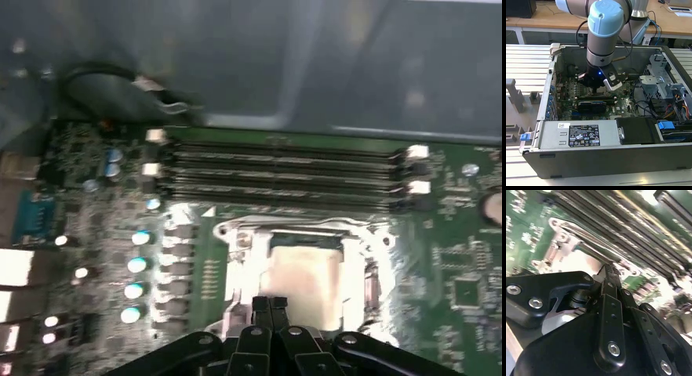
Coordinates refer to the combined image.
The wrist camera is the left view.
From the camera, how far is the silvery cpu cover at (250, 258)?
7 inches

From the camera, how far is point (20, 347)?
6 inches

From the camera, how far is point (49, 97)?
6 inches

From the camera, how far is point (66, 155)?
8 inches

